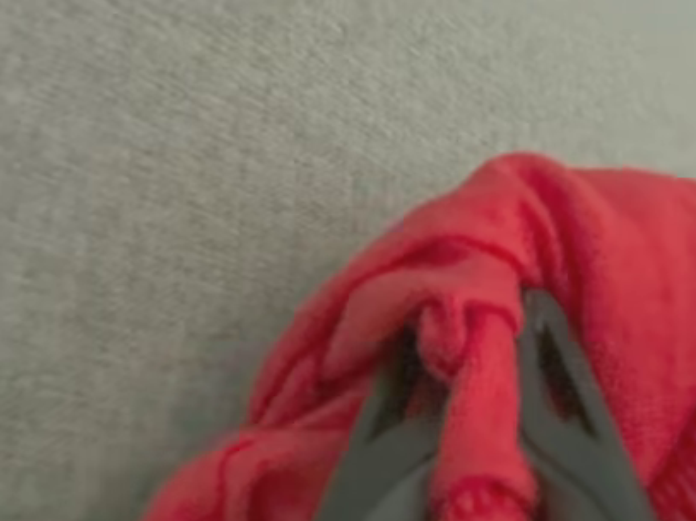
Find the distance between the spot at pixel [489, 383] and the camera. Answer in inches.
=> About 3.2 inches.
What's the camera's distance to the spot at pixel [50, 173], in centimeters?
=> Estimated at 11.7 centimeters.
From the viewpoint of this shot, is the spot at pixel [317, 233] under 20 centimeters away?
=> yes
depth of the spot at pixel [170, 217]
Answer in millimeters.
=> Close to 128 millimeters.
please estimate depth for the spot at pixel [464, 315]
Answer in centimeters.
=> It's 8.9 centimeters away.
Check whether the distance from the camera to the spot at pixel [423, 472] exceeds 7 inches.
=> no
